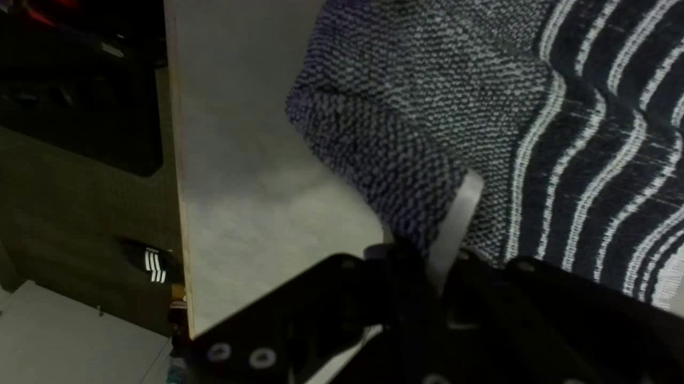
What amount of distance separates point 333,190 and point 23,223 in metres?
2.54

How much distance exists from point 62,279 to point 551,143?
9.827 ft

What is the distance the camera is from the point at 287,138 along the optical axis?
0.31m

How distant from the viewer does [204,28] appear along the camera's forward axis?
0.884 feet

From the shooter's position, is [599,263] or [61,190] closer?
[599,263]

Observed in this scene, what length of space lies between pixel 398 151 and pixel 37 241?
2.76 m

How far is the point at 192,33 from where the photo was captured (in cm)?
27.4

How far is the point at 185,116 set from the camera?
323mm

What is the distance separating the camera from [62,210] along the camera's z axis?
1983 millimetres

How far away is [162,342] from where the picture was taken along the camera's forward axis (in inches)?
102.90

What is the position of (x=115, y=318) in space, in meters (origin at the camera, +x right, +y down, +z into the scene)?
(-1.521, 0.838, 2.634)

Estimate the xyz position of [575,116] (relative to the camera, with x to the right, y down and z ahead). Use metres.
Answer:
(0.128, -0.043, 0.216)

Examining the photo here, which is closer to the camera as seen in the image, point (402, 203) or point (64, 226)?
point (402, 203)

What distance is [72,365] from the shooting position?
7.776ft

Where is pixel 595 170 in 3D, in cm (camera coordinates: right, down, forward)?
(14.5, -1.3, 22.5)

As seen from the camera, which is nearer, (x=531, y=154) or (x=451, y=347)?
(x=451, y=347)

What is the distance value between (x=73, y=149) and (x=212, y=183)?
0.19 meters

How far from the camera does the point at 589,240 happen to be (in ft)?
0.78

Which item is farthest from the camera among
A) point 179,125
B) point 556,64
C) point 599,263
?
point 179,125

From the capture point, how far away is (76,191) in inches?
72.68

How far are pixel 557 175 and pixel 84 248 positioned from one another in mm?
2491

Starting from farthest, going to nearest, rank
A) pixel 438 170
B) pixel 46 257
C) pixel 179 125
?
pixel 46 257
pixel 179 125
pixel 438 170

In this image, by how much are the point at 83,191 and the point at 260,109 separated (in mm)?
1912
